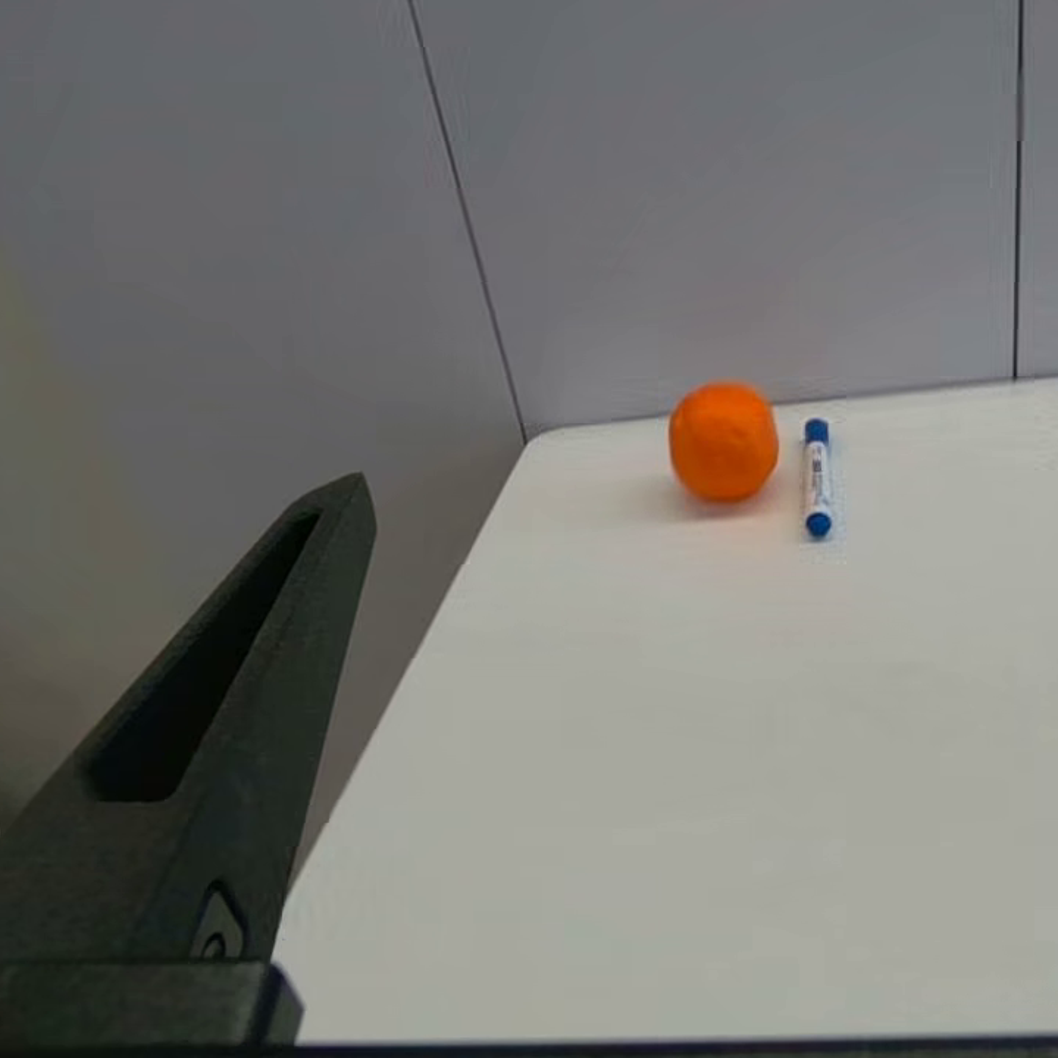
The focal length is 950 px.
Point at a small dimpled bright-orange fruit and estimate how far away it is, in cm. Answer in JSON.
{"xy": [726, 445], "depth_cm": 61.1}
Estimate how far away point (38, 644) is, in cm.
109.2
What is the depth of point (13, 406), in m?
0.917
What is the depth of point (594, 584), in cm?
58.9
